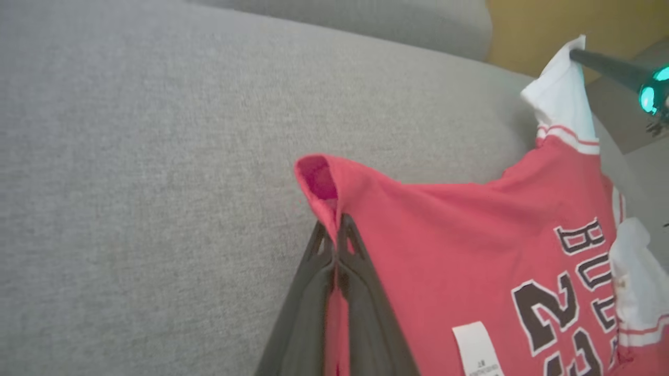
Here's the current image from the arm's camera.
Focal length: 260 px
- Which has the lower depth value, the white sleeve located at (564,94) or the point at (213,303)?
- the point at (213,303)
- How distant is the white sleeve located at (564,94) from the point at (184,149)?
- 34.5cm
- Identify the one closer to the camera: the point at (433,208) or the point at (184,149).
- the point at (184,149)
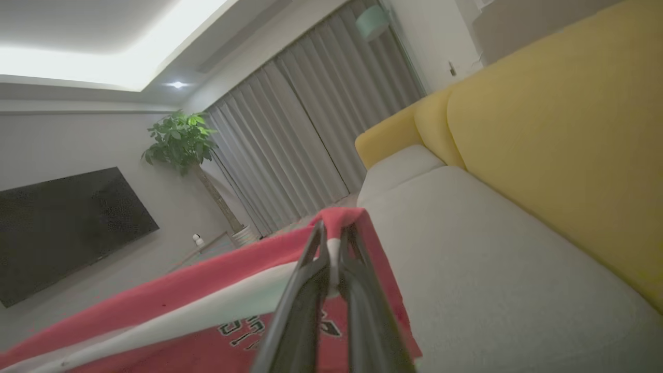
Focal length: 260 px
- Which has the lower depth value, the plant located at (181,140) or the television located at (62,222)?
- the television
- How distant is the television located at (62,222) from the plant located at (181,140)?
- 147.8cm
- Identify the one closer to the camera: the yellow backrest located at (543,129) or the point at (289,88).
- the yellow backrest located at (543,129)
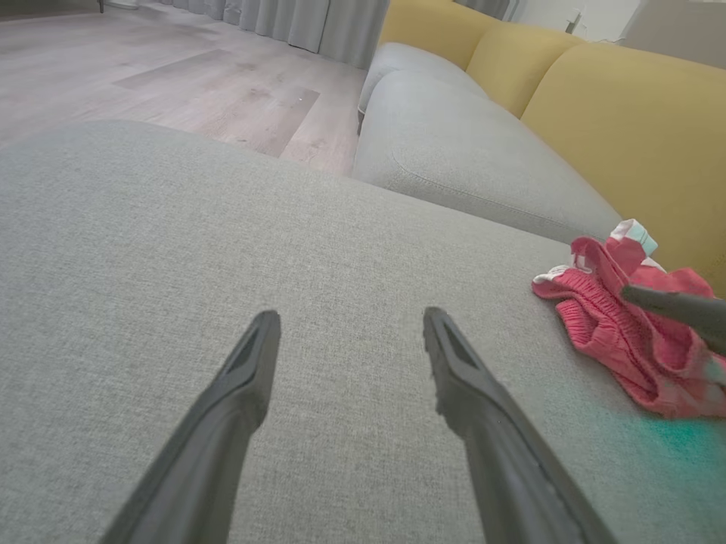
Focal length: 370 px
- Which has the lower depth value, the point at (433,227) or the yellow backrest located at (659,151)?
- the point at (433,227)
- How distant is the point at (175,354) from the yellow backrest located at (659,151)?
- 105.2cm
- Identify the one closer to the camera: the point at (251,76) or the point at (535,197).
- the point at (535,197)
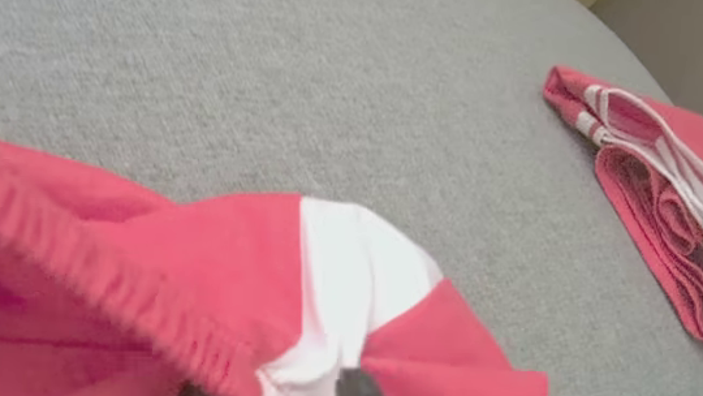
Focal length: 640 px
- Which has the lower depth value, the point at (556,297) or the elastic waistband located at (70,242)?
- the elastic waistband located at (70,242)
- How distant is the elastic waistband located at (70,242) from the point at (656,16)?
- 80.5cm
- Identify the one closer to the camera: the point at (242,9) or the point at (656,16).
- the point at (242,9)
